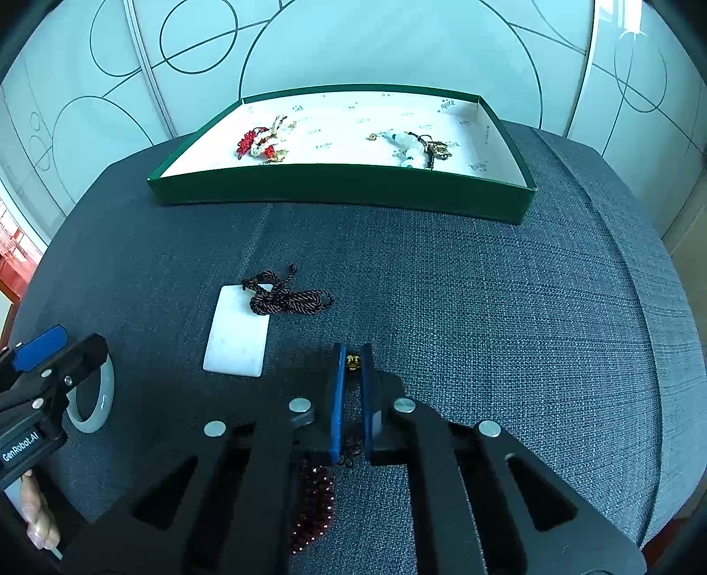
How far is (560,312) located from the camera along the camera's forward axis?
13.2 cm

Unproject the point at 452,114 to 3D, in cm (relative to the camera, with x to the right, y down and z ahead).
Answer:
(12.4, -21.8, 27.8)

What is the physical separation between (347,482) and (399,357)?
0.065 m

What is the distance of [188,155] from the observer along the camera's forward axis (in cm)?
23.7

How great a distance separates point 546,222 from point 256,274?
219 mm

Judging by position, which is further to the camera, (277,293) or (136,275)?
(136,275)

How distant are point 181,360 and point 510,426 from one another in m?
0.180

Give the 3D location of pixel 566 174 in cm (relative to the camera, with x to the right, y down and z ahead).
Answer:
(23.7, -12.5, 21.5)

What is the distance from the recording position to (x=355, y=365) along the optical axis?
0.121 meters

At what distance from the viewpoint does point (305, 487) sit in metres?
0.091

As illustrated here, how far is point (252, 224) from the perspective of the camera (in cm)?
18.7

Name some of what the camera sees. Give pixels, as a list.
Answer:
- dark twisted cord (287, 298)

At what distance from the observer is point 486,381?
0.382ft

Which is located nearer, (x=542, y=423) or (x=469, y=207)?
(x=542, y=423)

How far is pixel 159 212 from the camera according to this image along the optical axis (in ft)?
0.705

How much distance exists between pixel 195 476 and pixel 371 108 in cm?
37.2

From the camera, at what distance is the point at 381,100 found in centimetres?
28.4

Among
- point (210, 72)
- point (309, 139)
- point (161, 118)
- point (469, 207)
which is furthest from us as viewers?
point (161, 118)
